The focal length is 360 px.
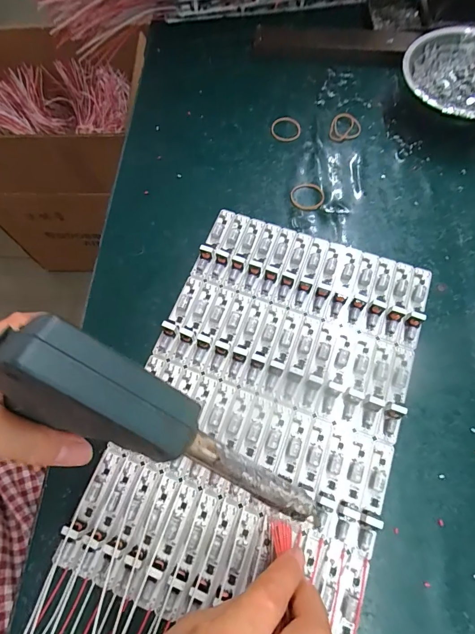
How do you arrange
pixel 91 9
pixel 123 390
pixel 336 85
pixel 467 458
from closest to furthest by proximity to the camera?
pixel 123 390, pixel 467 458, pixel 336 85, pixel 91 9

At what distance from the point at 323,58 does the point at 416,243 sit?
0.233 m

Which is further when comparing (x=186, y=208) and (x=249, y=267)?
(x=186, y=208)

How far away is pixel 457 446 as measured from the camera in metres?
0.254

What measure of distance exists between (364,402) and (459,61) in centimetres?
37.1

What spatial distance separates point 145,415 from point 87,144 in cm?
67.0

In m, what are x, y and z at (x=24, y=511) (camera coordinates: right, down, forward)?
(-0.187, 0.172, 0.316)

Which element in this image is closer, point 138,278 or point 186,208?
point 138,278

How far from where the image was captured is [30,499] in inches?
13.17

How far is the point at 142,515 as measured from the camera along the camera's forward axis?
0.244 metres

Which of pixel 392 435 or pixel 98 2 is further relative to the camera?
pixel 98 2

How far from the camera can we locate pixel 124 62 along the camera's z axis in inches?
32.98

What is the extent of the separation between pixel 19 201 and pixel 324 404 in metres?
0.909

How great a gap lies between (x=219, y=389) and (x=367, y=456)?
116mm

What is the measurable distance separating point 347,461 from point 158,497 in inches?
5.27

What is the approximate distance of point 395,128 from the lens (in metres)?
0.367

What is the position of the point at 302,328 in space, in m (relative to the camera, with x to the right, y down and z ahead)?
(0.053, 0.010, 0.291)

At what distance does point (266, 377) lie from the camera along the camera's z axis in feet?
0.907

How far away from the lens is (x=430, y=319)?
0.290 m

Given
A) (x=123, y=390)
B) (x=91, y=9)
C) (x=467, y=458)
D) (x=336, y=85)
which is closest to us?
(x=123, y=390)

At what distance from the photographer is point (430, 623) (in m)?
0.219

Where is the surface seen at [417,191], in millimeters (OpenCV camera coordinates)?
(169, -118, 336)

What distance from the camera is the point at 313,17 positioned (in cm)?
40.9
